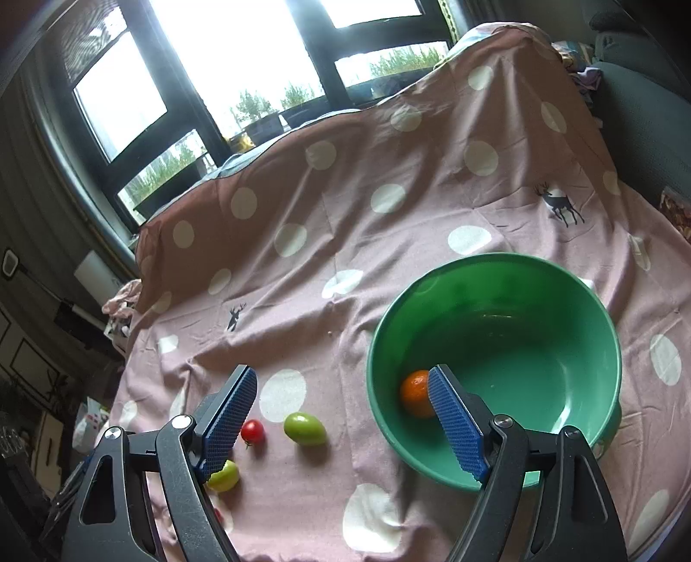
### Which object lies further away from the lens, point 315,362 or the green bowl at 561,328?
Point 315,362.

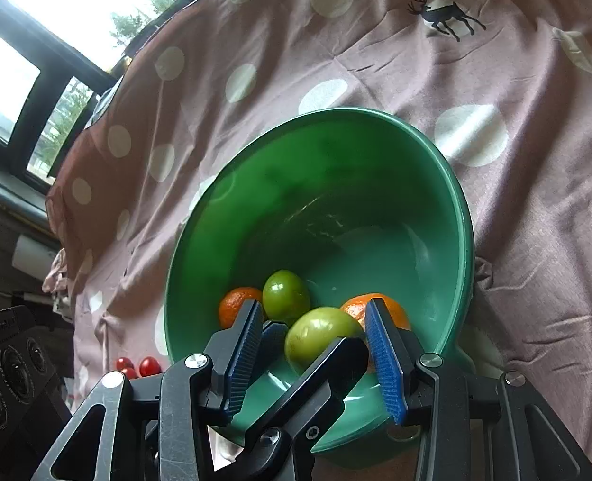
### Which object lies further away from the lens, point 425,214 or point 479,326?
Point 425,214.

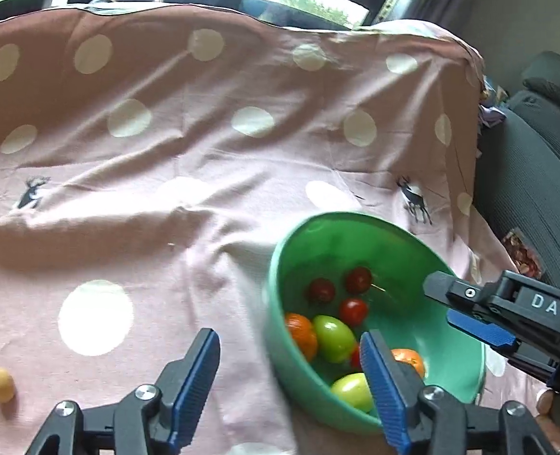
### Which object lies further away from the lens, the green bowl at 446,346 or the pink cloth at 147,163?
The pink cloth.

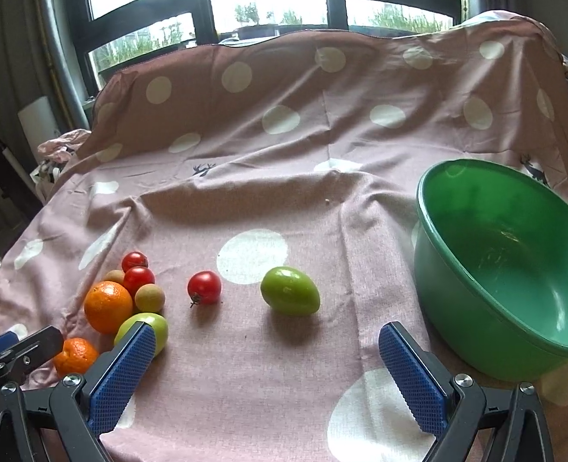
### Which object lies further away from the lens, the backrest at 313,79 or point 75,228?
The backrest at 313,79.

